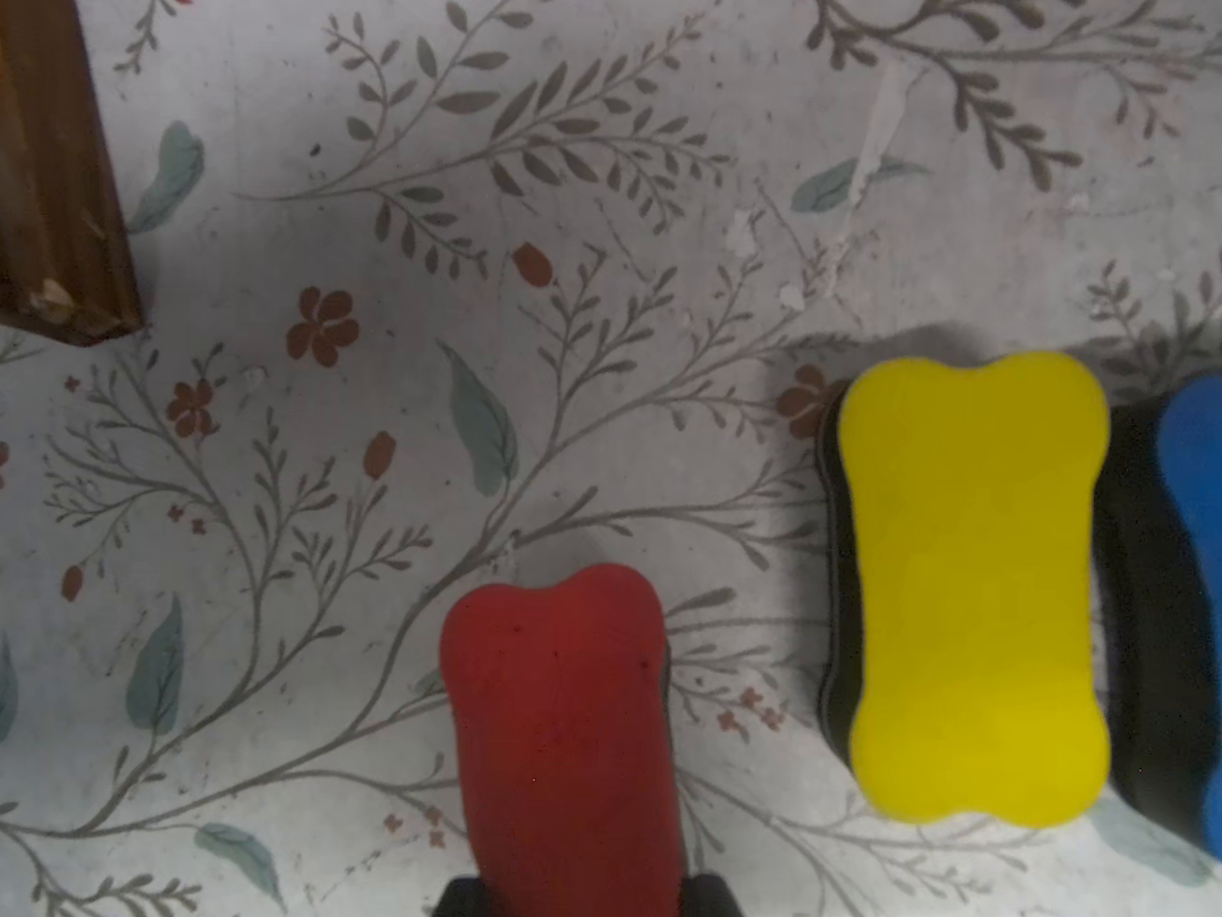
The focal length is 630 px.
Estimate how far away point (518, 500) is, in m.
0.128
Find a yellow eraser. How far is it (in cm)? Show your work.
Pixel: (961, 457)
Opposite edges: (965, 369), (965, 810)
Apparent size = 810 - 369 = 441 px
Real size ≈ 6.5 cm
Depth = focal length * real size / apparent size = 630 * 6.5 / 441 = 9.3 cm
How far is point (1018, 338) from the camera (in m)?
0.113
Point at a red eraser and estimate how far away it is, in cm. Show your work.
Pixel: (544, 820)
Opposite edges: (474, 850), (680, 833)
Apparent size = sqrt((680 - 474)^2 + (850 - 833)^2) = 207 px
Real size ≈ 2.9 cm
Depth = focal length * real size / apparent size = 630 * 2.9 / 207 = 8.8 cm
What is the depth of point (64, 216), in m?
0.129
